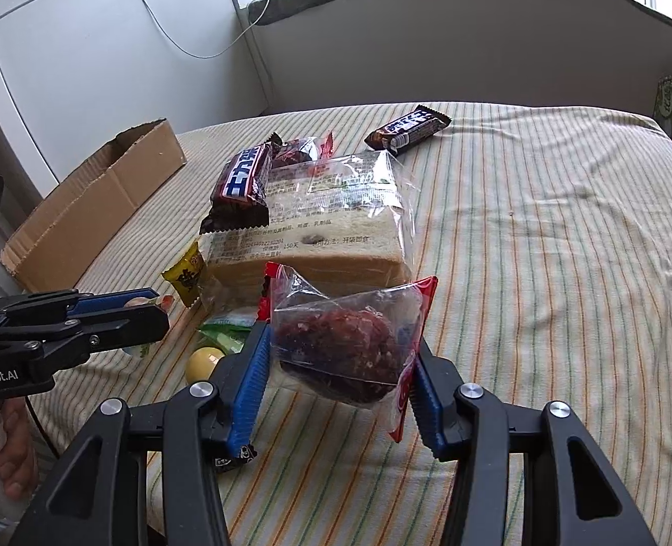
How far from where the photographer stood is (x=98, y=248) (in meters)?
0.25

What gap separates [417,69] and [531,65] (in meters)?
0.28

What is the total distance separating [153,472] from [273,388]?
79 millimetres

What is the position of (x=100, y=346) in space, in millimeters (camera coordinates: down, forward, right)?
(35, 107, -103)

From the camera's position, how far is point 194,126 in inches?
23.09

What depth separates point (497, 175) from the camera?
20.2 cm

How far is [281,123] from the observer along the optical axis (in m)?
0.34

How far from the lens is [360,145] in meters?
0.27

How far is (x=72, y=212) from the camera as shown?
0.21m

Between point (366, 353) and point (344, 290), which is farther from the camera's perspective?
point (344, 290)

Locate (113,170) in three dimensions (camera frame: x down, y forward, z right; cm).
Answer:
(-10.0, 24.7, -22.8)

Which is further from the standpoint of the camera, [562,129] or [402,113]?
[402,113]

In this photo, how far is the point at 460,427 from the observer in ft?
0.22

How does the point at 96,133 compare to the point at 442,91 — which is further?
the point at 442,91

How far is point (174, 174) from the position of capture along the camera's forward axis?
331mm

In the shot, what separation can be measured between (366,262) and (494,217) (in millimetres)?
98

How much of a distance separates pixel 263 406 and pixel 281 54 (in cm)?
83.1

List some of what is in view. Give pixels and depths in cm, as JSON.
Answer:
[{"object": "yellow ball snack", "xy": [202, 363], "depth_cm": 13.4}, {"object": "open cardboard box", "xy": [96, 209], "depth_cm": 24.0}, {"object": "bagged bread loaf", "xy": [325, 229], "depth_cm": 14.8}, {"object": "dark chocolate bar", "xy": [242, 186], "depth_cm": 15.5}, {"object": "striped cloth", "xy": [558, 245], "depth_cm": 15.0}]
